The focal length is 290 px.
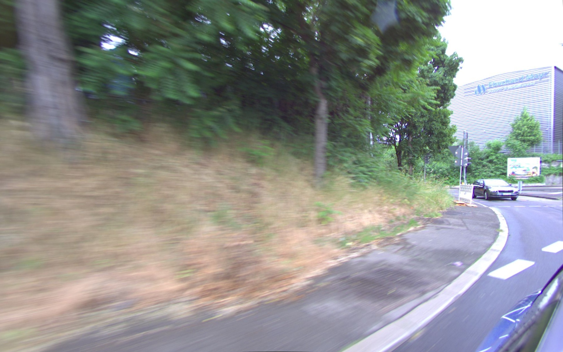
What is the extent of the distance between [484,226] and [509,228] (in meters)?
0.72

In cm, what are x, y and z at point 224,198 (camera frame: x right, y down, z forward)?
(-99, 46, 543)

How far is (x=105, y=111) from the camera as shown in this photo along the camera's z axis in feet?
18.1

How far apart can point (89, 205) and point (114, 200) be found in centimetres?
30

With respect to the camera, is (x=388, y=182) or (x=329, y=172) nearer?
(x=329, y=172)

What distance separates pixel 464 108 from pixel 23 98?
6358 cm

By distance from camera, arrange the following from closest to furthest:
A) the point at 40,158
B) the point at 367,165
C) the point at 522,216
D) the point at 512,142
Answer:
the point at 40,158 → the point at 367,165 → the point at 522,216 → the point at 512,142

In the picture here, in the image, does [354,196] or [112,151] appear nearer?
[112,151]

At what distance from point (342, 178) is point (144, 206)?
4879mm

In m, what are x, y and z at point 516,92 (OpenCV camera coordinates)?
(39.09, -12.64, 47.59)

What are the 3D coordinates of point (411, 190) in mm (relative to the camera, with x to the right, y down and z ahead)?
(4846, 633, 10528)

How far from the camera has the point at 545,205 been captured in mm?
15230

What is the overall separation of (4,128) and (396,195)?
9.47 metres

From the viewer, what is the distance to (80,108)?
4877mm

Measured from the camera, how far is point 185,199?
4.88m

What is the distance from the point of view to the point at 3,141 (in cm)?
415

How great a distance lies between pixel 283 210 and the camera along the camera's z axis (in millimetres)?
5658

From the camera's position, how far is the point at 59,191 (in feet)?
12.6

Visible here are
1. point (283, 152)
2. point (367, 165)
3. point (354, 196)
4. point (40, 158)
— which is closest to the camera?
point (40, 158)

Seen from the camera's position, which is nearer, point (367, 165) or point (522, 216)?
point (367, 165)

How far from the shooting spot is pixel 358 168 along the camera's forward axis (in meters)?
8.23

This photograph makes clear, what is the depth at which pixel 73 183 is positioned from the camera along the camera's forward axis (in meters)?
4.17

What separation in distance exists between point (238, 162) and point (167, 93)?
2241mm
